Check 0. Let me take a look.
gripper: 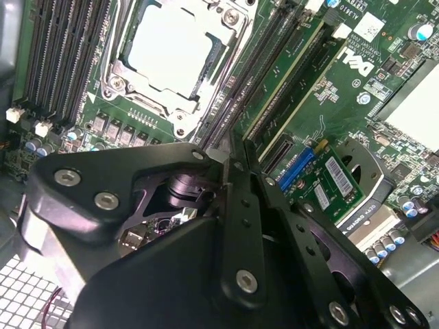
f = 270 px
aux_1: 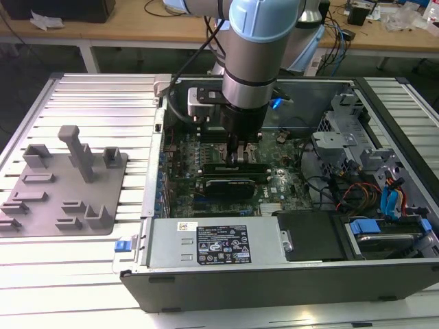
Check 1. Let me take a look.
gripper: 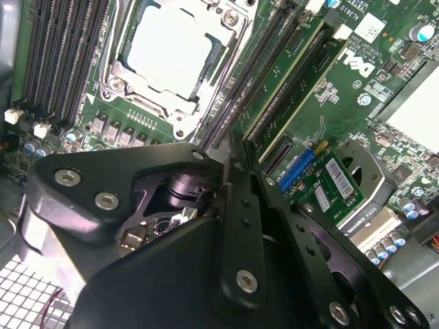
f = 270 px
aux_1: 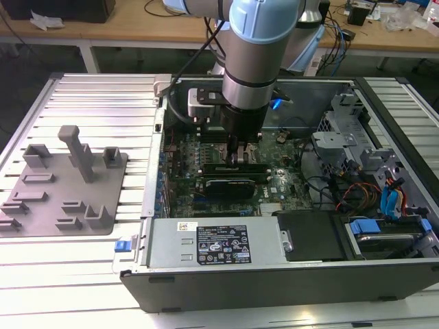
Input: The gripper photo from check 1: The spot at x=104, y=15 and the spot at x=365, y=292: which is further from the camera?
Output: The spot at x=104, y=15.
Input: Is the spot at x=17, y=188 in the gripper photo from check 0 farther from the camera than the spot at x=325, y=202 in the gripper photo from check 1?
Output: Yes.
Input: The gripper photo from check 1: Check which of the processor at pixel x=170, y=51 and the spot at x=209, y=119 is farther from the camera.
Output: The spot at x=209, y=119.
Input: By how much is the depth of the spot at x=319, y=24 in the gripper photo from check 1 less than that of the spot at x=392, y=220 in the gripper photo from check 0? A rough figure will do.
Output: 6cm.
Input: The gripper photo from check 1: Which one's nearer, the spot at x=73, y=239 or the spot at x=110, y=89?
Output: The spot at x=73, y=239.
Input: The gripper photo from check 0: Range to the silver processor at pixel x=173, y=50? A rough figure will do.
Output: 16cm.
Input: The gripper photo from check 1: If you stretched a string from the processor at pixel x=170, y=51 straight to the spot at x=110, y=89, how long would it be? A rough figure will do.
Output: 5cm.
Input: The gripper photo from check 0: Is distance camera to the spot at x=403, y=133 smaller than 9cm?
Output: No.
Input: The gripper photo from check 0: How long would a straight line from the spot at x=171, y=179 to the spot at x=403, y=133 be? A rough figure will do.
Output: 16cm.
